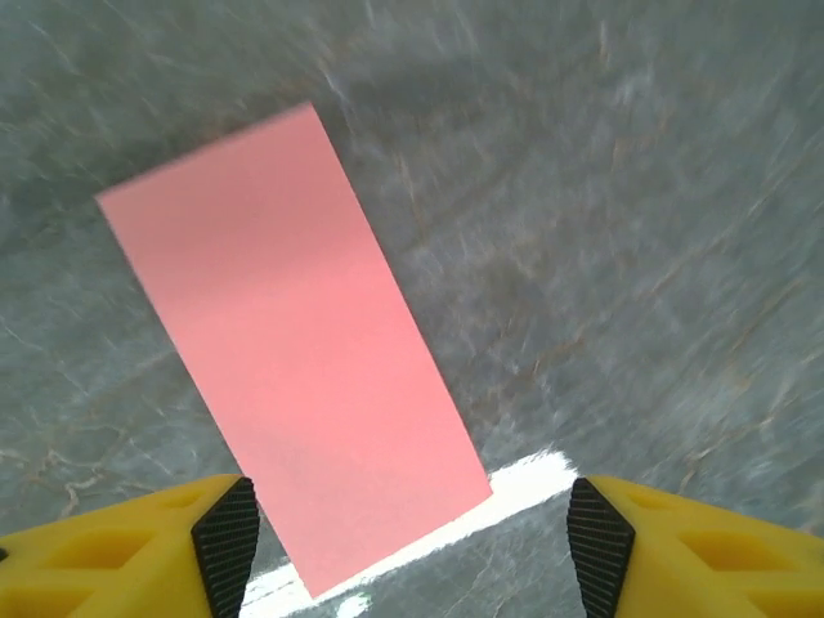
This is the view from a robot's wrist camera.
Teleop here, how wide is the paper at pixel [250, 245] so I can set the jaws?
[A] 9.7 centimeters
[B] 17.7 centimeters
A
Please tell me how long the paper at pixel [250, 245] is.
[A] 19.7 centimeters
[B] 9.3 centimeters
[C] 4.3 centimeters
A
